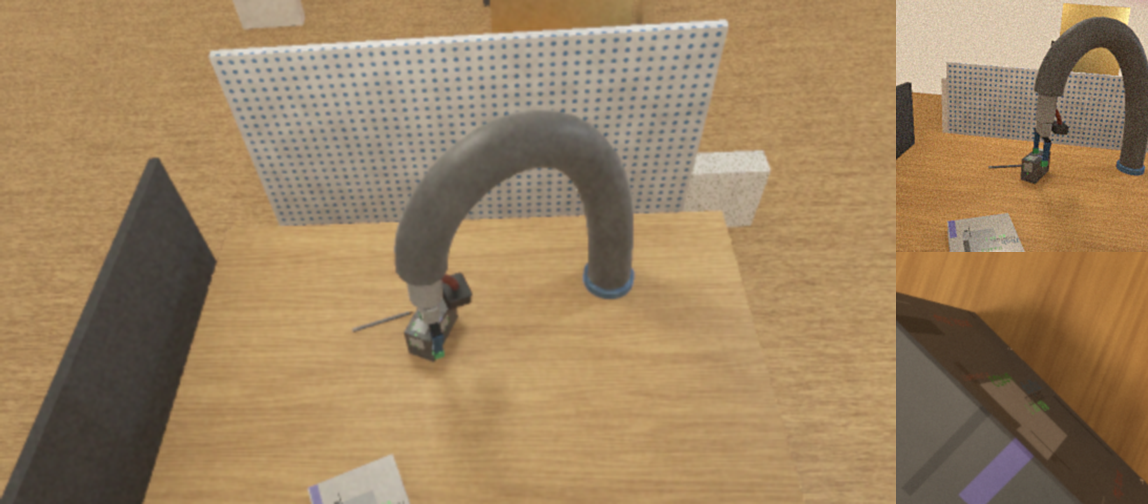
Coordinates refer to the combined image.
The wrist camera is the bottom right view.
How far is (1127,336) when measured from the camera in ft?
0.489

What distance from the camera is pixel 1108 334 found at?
0.151 m

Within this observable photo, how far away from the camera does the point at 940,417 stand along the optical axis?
97 mm

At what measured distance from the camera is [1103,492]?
106 millimetres

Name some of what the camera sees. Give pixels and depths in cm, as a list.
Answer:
- box [949, 452]: 9.7 cm

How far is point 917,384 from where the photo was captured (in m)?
0.098
